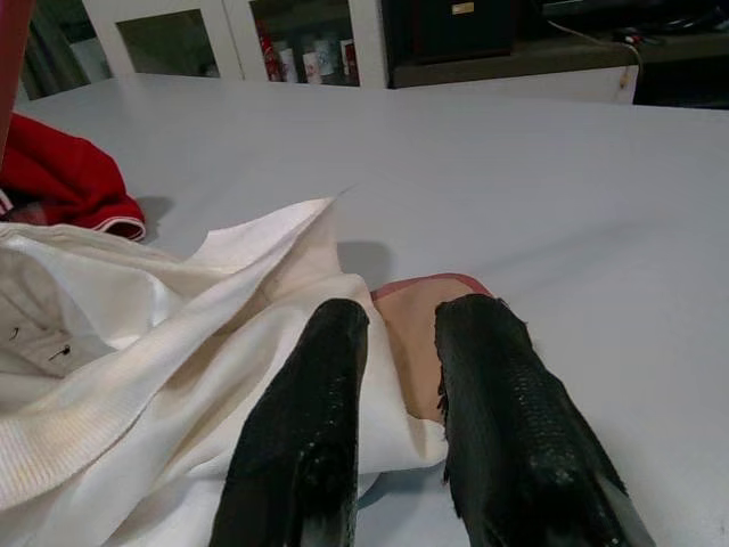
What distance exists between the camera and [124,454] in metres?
0.14

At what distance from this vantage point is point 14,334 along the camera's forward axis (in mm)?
219

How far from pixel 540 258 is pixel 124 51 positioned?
1.31 m

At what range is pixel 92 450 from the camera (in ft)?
0.44

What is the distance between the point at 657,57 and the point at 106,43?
52.41 inches

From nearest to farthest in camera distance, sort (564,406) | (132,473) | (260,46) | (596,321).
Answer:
(564,406), (132,473), (596,321), (260,46)

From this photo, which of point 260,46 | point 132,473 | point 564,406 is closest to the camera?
point 564,406

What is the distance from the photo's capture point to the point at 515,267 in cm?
25.9

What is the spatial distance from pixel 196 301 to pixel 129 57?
130.0 cm

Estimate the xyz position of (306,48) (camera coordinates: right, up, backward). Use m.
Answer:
(-0.146, 0.574, -1.190)

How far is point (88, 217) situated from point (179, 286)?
192 millimetres

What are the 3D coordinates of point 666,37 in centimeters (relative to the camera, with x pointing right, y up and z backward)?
(67.5, 50.8, -99.7)

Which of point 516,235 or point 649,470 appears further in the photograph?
point 516,235

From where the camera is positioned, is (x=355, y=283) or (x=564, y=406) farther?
(x=355, y=283)

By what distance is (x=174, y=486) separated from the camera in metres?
0.14

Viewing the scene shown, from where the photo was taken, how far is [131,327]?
21.1 centimetres

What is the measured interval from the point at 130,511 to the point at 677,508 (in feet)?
0.56

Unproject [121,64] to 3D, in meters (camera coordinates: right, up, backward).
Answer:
(-0.644, 0.541, -1.207)

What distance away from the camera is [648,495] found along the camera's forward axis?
0.489 feet

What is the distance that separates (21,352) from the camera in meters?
0.22

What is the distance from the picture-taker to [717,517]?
0.14 m

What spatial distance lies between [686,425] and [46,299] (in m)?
0.28

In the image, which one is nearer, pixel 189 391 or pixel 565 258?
pixel 189 391
